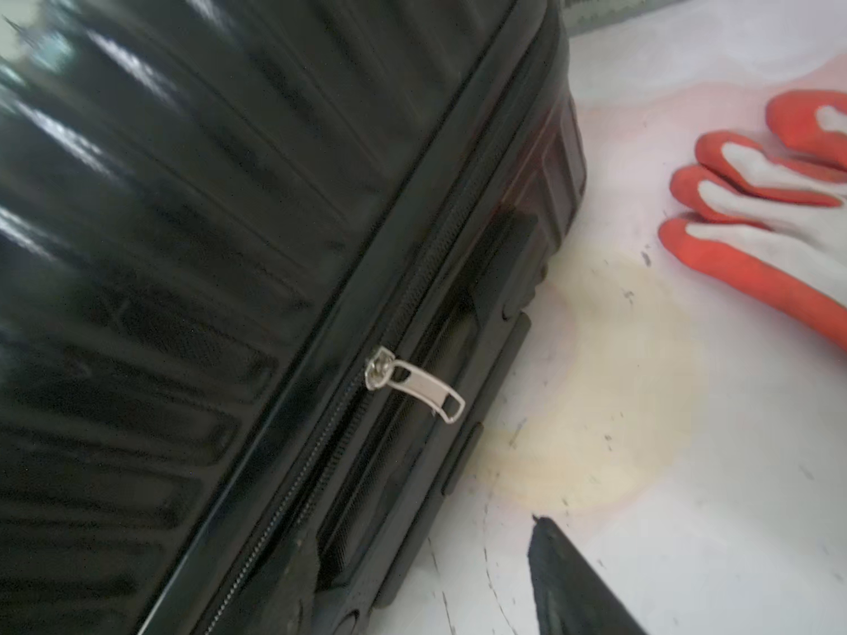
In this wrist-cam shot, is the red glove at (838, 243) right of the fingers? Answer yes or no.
yes
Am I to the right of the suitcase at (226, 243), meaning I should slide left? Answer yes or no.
yes
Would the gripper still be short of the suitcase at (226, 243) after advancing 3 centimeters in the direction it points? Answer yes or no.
no
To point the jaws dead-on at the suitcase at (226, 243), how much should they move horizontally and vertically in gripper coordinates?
It's 4.2 centimeters left and 6.7 centimeters up in the gripper's frame.
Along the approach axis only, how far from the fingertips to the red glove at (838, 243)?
I'd say 8.9 centimeters.
